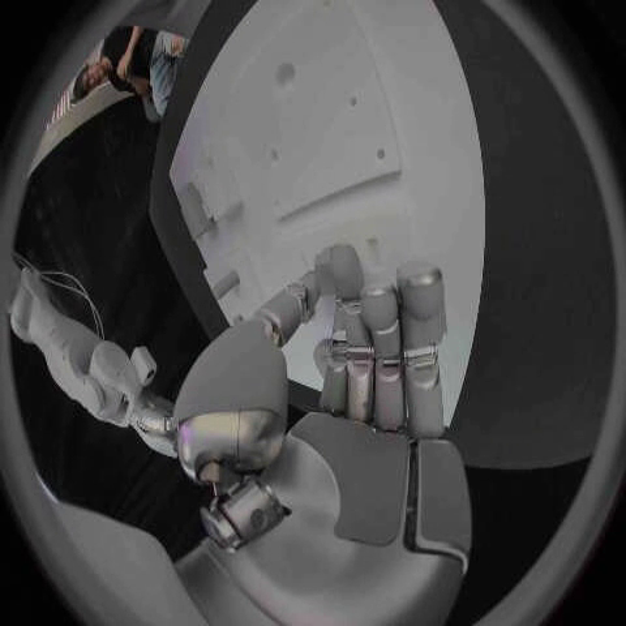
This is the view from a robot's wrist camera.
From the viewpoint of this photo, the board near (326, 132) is 3.6 inches away.
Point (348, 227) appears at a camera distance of 4.7 inches.
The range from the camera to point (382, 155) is 3.3 inches.
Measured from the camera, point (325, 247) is 5.3 inches away.
